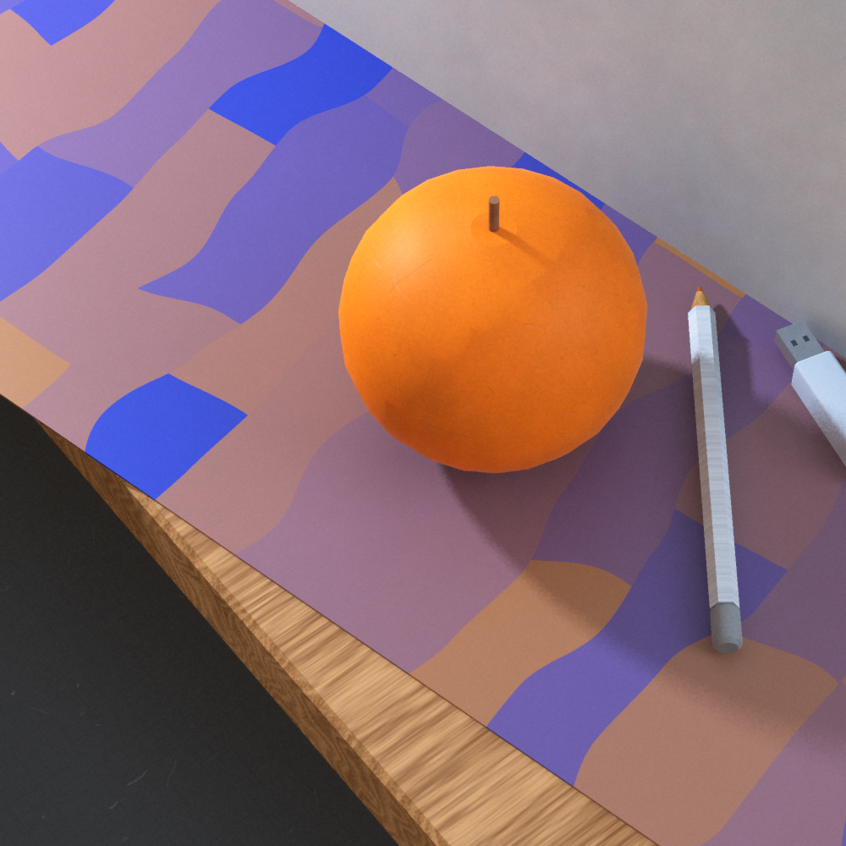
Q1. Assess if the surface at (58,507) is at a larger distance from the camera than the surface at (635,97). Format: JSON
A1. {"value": true}

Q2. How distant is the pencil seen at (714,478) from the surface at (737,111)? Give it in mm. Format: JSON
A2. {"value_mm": 91}

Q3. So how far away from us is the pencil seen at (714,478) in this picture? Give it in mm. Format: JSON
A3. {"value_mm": 573}

